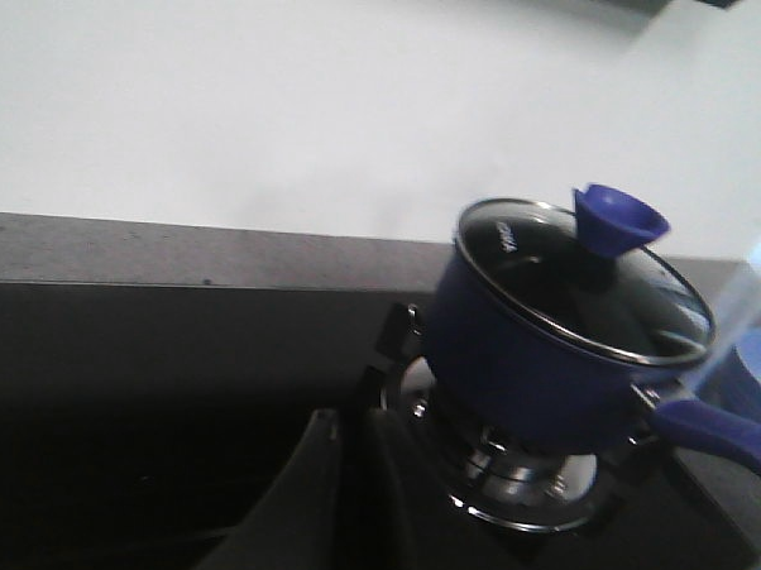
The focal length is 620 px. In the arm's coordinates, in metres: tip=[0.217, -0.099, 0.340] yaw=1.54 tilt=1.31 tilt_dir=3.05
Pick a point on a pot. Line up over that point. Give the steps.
Pot: pixel (563, 331)
Where the gripper would land: below the image
Gap right in the image ~ 0.134 m
Gap up in the image ~ 0.170 m
Image right, in the arm's axes = (cos(yaw), sin(yaw)) = (cos(1.54), sin(1.54)) = (0.031, 1.000)
Image up, in the arm's axes = (-sin(yaw), cos(yaw)) = (-1.000, 0.031)
Move = gap right * image right + gap up * image up = 0.134 * (0.031, 1.000) + 0.170 * (-1.000, 0.031) = (-0.166, 0.139) m
Target = tip + move = (0.217, -0.099) + (-0.166, 0.139) = (0.051, 0.040) m
Length of the move = sqrt((-0.166)**2 + 0.139**2) = 0.217 m
Already lined up (within 0.02 m)? 0.217 >= 0.02, so no
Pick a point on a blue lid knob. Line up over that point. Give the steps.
Blue lid knob: pixel (616, 224)
Where the gripper would land: below the image
Gap right in the image ~ 0.161 m
Gap up in the image ~ 0.224 m
Image right, in the arm's axes = (cos(yaw), sin(yaw)) = (cos(1.54), sin(1.54)) = (0.031, 1.000)
Image up, in the arm's axes = (-sin(yaw), cos(yaw)) = (-1.000, 0.031)
Move = gap right * image right + gap up * image up = 0.161 * (0.031, 1.000) + 0.224 * (-1.000, 0.031) = (-0.219, 0.168) m
Target = tip + move = (0.217, -0.099) + (-0.219, 0.168) = (-0.002, 0.069) m
Length of the move = sqrt((-0.219)**2 + 0.168**2) = 0.276 m
Already lined up (within 0.02 m)? 0.276 >= 0.02, so no
